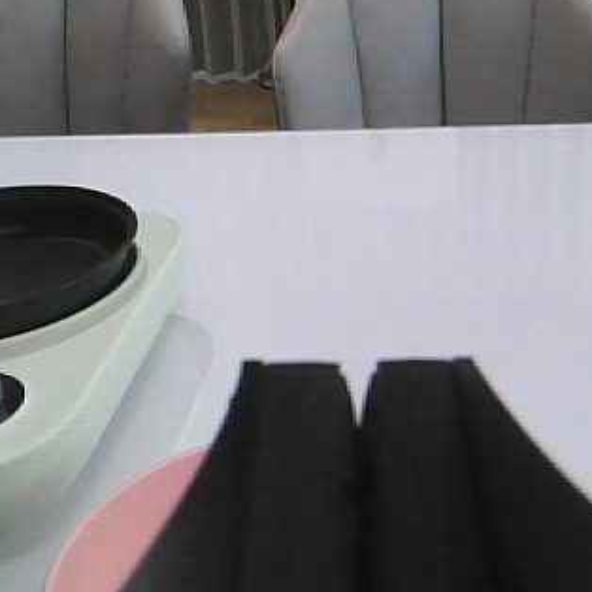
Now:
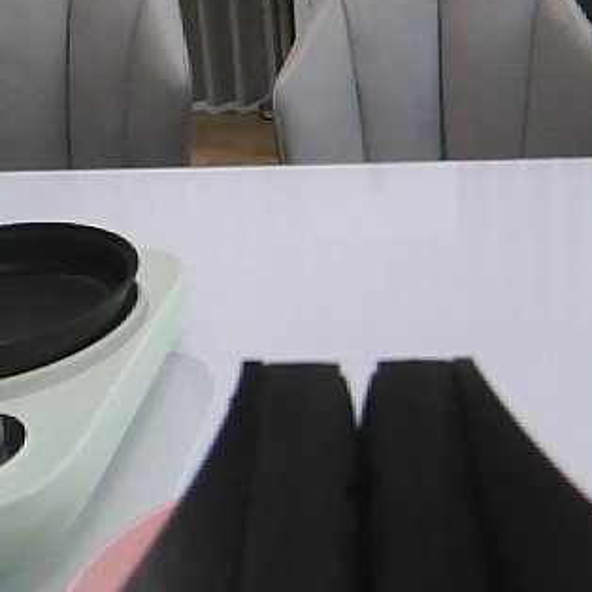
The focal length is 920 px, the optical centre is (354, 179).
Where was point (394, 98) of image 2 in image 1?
[395, 65]
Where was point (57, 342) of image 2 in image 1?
[55, 303]
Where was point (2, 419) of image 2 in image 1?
[1, 378]
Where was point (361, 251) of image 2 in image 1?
[360, 216]
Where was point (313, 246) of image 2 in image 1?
[313, 210]
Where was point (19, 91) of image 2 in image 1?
[17, 57]
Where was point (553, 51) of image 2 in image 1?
[555, 17]
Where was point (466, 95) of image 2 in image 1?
[467, 61]
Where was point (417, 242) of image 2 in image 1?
[417, 207]
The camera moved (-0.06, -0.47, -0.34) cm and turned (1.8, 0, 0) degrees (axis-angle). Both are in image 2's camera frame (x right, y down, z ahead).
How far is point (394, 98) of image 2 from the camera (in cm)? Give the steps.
Same point in image 1: (395, 65)
Lens distortion: small
With the camera's turn undone = (395, 65) rotated by (-1.8, 0, 0) degrees = (395, 94)
Parallax in y = 94 − 98 = -4 px, too small to triangulate
Depth ≈ 122.4 cm
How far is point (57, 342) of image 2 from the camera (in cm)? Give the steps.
Same point in image 1: (55, 303)
Lens distortion: small
With the camera's turn undone = (55, 303) rotated by (-1.8, 0, 0) degrees = (54, 333)
Parallax in y = 333 − 342 = -9 px, too small to triangulate
Depth ≈ 44.1 cm
